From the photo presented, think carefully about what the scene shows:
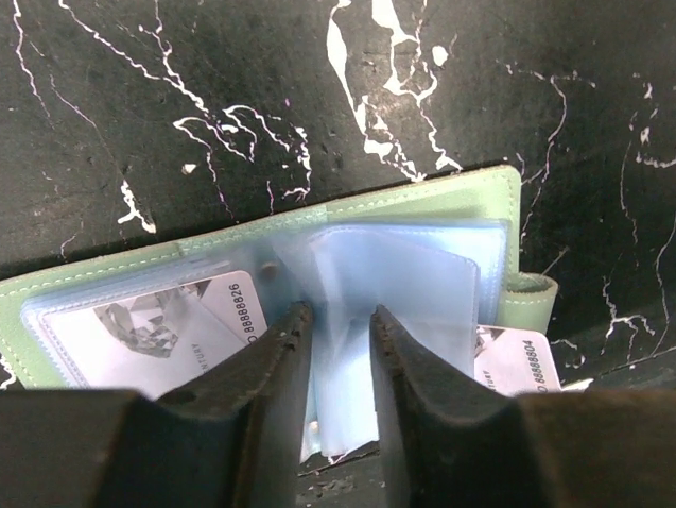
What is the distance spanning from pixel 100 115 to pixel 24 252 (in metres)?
0.05

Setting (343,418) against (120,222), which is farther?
(343,418)

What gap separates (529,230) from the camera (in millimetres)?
150

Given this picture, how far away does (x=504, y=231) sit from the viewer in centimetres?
13.5

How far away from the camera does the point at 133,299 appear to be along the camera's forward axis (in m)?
0.13

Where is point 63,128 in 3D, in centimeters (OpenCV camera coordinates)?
(-6.8, -3.1, 11.3)

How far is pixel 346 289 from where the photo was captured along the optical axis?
0.14 metres

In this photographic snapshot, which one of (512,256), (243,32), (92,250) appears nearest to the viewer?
(243,32)

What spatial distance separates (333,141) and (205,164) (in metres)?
0.04

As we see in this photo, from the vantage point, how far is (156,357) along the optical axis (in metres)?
0.14

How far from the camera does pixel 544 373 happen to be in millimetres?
130

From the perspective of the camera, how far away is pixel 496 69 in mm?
122

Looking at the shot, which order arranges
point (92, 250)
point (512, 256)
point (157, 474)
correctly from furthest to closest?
1. point (512, 256)
2. point (92, 250)
3. point (157, 474)

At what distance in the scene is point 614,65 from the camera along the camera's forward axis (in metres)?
0.13

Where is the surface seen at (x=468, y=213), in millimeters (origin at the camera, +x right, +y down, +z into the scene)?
(40, -12, 140)

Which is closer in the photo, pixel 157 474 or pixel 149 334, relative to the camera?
pixel 157 474

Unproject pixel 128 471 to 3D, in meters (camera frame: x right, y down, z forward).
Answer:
(-0.016, 0.017, 0.035)

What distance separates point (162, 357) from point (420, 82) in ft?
0.35

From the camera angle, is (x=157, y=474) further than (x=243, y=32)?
No

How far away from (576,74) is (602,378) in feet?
0.44

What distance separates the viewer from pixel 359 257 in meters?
0.13

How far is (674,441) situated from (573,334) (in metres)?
0.16

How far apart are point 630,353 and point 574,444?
19.3 centimetres
